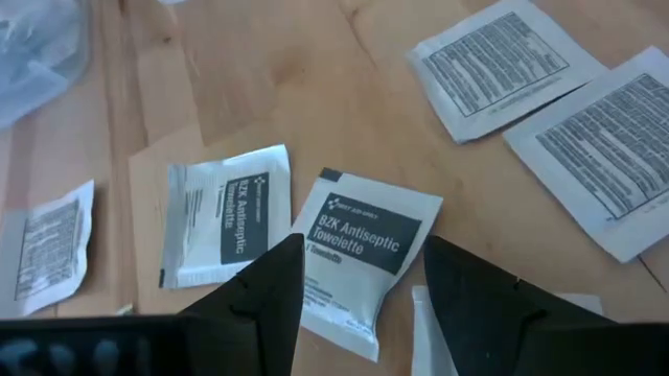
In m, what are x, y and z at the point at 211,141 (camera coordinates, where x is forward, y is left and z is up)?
(0.160, 0.060, 0.023)

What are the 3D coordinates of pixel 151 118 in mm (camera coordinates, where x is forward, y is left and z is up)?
(181, 100, 39)

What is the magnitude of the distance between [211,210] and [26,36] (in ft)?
0.657

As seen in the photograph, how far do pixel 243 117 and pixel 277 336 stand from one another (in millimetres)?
113

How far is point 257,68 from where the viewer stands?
0.170 m

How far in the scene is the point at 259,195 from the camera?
0.138 meters

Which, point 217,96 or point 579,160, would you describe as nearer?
point 579,160

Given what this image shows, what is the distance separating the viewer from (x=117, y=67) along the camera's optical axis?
210mm

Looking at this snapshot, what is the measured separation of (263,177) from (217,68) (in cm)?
7.8

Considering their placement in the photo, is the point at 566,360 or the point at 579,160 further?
the point at 579,160

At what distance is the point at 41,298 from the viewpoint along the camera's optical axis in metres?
0.155

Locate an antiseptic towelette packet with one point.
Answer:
[360, 252]

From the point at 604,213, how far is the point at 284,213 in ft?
0.342

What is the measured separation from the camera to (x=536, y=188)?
0.107m

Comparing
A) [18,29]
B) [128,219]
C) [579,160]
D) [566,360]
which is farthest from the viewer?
[18,29]

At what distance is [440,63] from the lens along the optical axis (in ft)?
0.445

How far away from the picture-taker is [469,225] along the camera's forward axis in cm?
10.9

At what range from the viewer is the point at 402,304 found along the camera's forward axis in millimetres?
106
